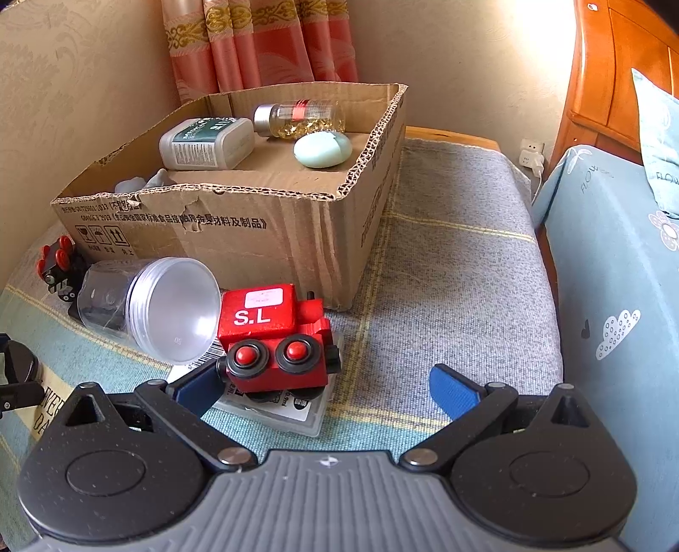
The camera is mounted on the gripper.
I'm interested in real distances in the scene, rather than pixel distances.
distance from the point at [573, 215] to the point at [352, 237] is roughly 770 millimeters
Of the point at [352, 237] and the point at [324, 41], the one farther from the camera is the point at [324, 41].
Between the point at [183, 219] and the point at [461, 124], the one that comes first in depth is the point at [183, 219].
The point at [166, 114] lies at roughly 486 millimeters from the camera.
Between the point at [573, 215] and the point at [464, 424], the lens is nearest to the point at [464, 424].
